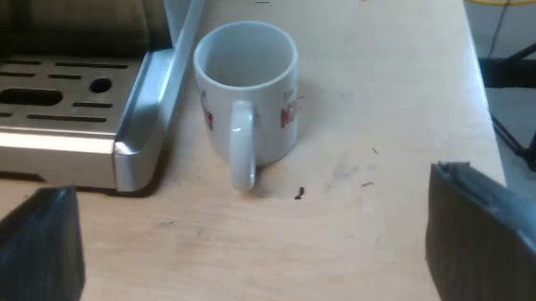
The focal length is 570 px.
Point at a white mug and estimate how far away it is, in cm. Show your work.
Location: (247, 94)
Edge pixels: (245, 21), (248, 189)
Span in the image = sqrt((248 - 245)^2 + (189 - 21)^2) = 168 px
Physical span ≈ 13.9 cm
Distance from the camera = focal length * physical span / span in the image = 570 * 13.9 / 168 = 47.2 cm
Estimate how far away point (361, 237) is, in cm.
43.9
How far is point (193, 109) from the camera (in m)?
0.544
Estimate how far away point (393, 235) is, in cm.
43.9
